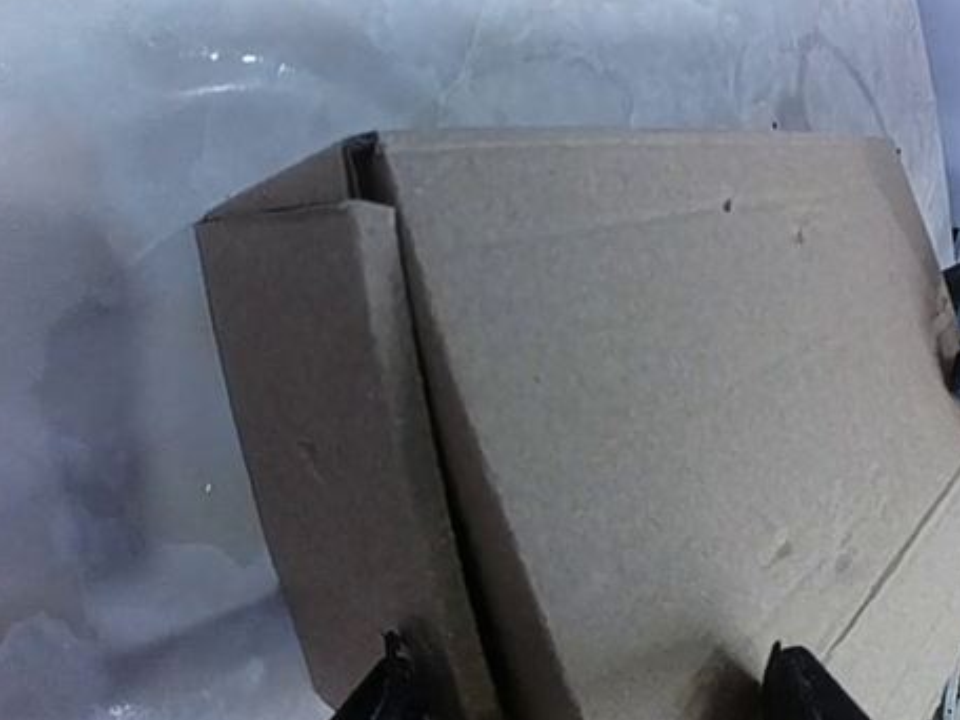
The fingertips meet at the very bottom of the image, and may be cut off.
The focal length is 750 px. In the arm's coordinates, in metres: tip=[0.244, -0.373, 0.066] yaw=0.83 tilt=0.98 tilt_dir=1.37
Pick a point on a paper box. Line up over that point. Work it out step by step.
Paper box: at (647, 403)
Where the gripper would land: (594, 685)
Offset right in the image ≈ 0.008 m
Offset up in the image ≈ 0.040 m
Image right, in the arm's axes = (cos(yaw), sin(yaw)) = (cos(0.83), sin(0.83)) = (0.675, 0.738)
Image up, in the arm's axes = (-sin(yaw), cos(yaw)) = (-0.738, 0.675)
Move = offset right × image right + offset up × image up = 0.008 × (0.675, 0.738) + 0.040 × (-0.738, 0.675) = (-0.024, 0.033) m
Goal = tip + move = (0.244, -0.373) + (-0.024, 0.033) = (0.220, -0.340) m
Distance to move = √((-0.024)² + 0.033²) = 0.041 m
Lined up to begin with (within 0.02 m)? 0.041 ≥ 0.02, so no
